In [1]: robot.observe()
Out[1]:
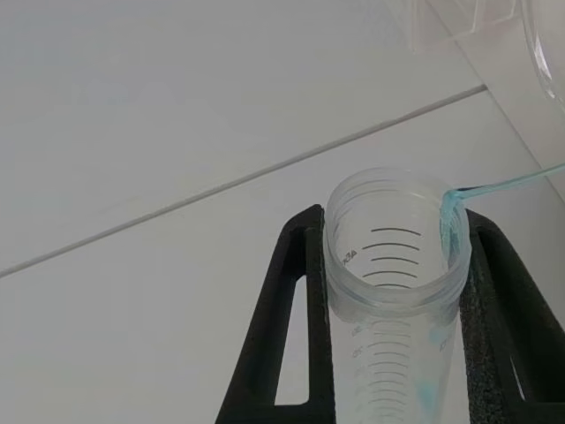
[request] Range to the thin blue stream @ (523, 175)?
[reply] 15.1 in
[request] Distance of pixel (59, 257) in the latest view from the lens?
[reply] 16.3 in
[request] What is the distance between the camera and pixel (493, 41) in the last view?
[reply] 15.2 in
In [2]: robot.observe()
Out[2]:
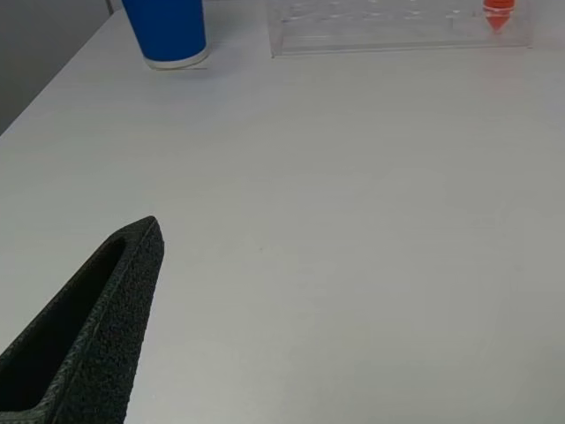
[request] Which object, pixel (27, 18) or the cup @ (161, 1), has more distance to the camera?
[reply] pixel (27, 18)
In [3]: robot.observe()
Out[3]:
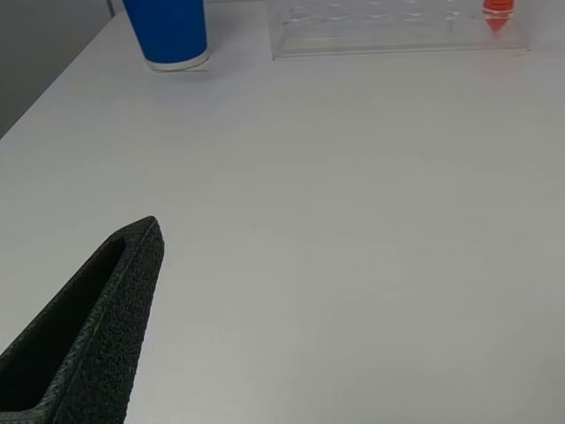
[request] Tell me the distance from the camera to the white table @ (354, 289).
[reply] 11.8 in
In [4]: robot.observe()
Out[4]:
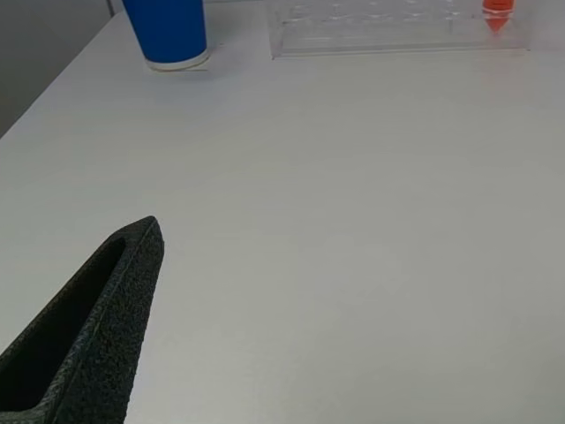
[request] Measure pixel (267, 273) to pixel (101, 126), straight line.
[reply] 9.2 in
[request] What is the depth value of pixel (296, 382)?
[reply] 10.2 in
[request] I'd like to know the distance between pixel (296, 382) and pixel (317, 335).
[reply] 1.1 in
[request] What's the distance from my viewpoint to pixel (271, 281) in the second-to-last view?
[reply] 12.3 in
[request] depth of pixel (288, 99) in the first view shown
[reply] 17.4 in
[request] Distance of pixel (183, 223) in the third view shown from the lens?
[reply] 14.3 in
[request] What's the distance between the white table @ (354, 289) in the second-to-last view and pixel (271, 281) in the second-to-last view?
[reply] 1.8 in
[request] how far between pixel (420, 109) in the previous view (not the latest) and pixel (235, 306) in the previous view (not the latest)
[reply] 9.3 in
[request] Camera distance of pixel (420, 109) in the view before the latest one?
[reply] 17.6 in
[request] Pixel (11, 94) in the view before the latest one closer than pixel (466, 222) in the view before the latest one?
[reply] no
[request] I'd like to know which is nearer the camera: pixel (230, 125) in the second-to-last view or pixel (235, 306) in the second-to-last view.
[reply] pixel (235, 306) in the second-to-last view
